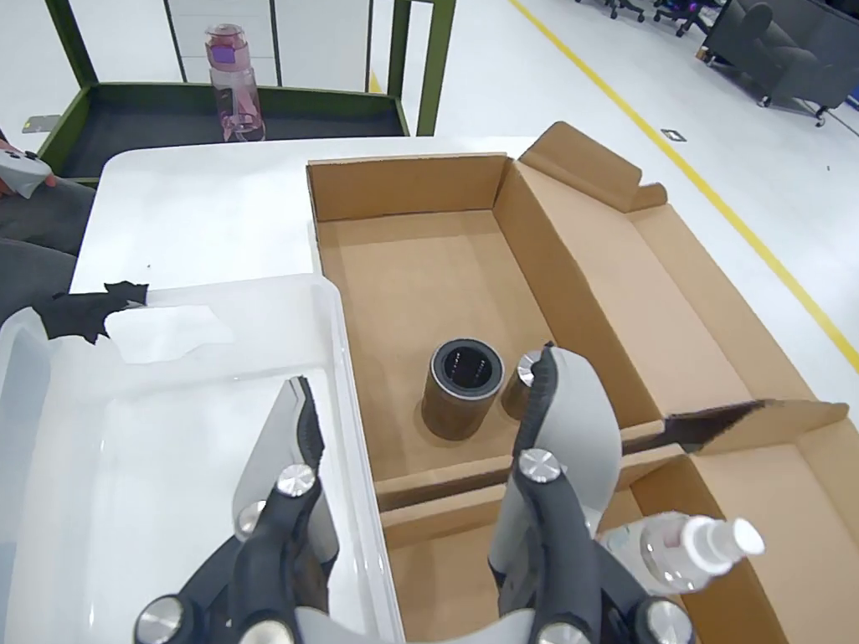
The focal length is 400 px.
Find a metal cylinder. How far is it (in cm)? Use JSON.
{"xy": [452, 367], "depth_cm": 28.5}
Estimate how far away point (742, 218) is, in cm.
172.3
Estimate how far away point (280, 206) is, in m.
0.43
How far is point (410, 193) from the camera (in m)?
0.42
